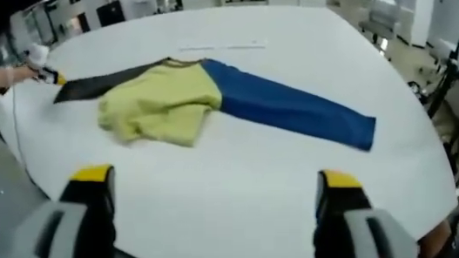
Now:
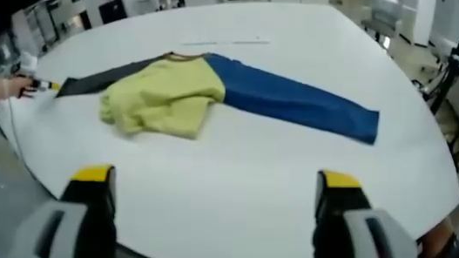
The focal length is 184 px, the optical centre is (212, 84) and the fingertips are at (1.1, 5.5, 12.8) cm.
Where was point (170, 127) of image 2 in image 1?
[167, 134]
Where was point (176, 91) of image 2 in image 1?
[173, 98]
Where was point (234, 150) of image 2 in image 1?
[231, 157]
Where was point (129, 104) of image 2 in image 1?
[126, 110]
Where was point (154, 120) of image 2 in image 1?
[151, 128]
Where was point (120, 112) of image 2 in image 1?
[118, 119]
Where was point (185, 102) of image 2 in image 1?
[182, 109]
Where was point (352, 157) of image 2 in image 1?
[350, 163]
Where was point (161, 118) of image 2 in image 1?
[158, 125]
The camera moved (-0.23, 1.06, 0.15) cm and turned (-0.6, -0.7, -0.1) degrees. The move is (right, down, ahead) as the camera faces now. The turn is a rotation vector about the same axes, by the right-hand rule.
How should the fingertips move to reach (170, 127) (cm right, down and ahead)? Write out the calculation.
Match in image 1: (167, 134)
Lens distortion: small
Without the rotation = (167, 134) rotated by (0.6, 0.7, 0.1) degrees = (169, 132)
Shift in y = 132 - 127 = 5 px, too small to triangulate
Depth ≈ 31.8 cm
Right of the camera ≈ -7.7 cm
Down from the camera ≈ 7.6 cm
From the fingertips = (right, down, depth) - fingertips = (-7.7, 7.6, 31.8) - (1.1, 5.5, 12.8) = (-8.8, 2.1, 19.0) cm
Between the fingers? no
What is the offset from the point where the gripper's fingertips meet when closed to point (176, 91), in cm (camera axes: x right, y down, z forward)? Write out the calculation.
Match in image 1: (173, 98)
Lens distortion: small
Without the rotation = (173, 98) rotated by (0.6, 0.7, 0.1) degrees = (175, 96)
Shift in y = 96 - 91 = 5 px, too small to triangulate
Depth ≈ 35.4 cm
Right of the camera ≈ -7.2 cm
Down from the camera ≈ 1.3 cm
From the fingertips = (right, down, depth) - fingertips = (-7.2, 1.3, 35.4) - (1.1, 5.5, 12.8) = (-8.3, -4.2, 22.6) cm
Between the fingers? no
